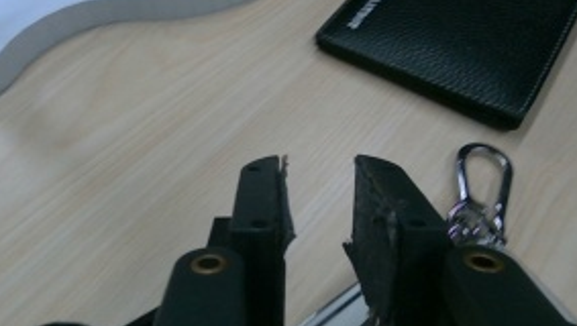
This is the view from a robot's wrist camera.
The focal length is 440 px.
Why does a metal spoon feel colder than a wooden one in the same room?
Metal conducts heat away from your hand faster than wood does.
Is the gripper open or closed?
It's open
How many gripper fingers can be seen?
Two
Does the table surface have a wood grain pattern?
Yes
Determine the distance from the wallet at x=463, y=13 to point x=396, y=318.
That's roughly 183 mm.
